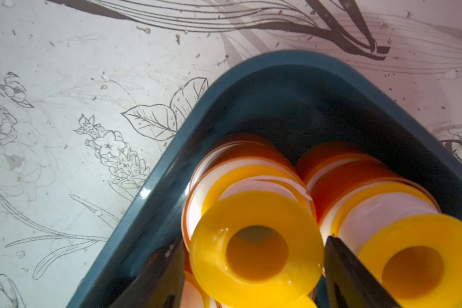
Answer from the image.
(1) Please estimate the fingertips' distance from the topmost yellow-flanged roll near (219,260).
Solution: 1.9 cm.
